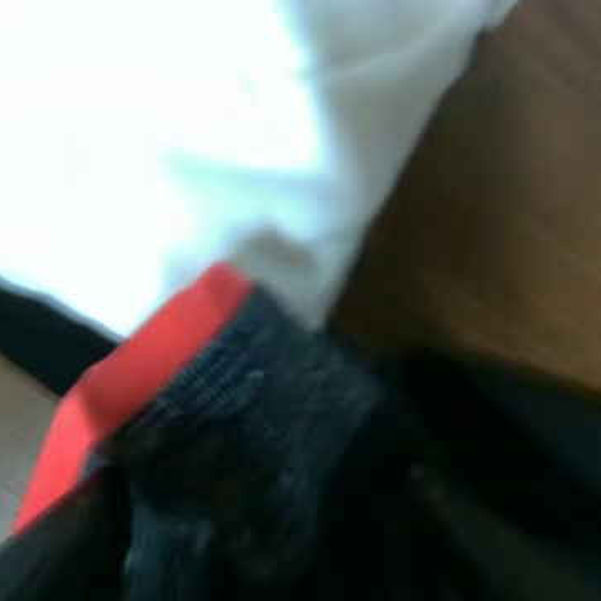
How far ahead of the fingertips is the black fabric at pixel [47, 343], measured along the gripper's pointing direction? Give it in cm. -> 8.8 cm
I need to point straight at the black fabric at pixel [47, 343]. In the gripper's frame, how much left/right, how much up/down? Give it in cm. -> left 7.4 cm, down 2.2 cm
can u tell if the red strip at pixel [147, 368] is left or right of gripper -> left
